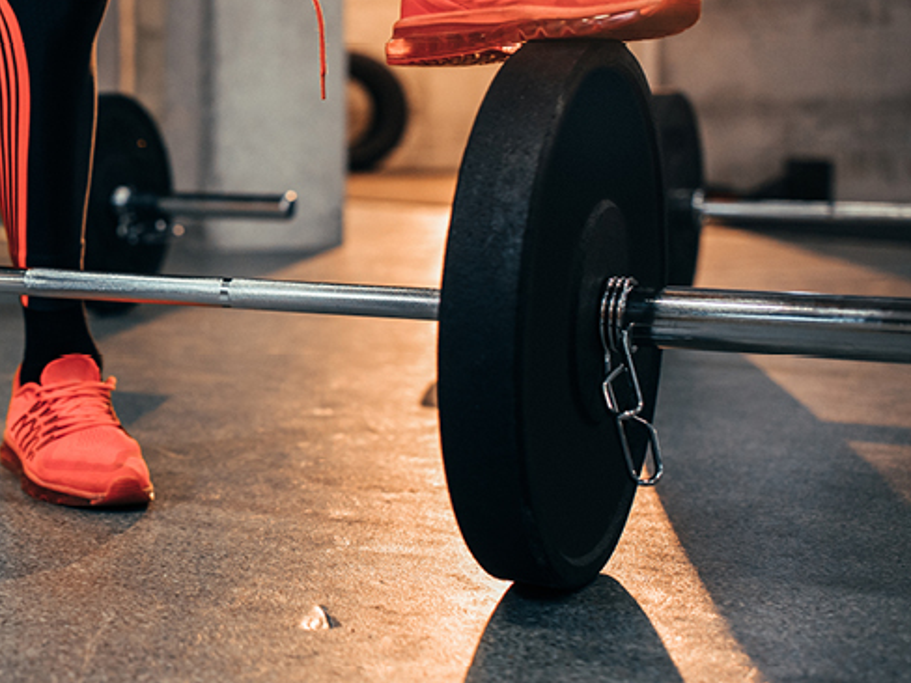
(1) Along the viewing direction, how far away is the black weight plate at x=546, y=310? Give it in feet. Round it.
Solution: 5ft
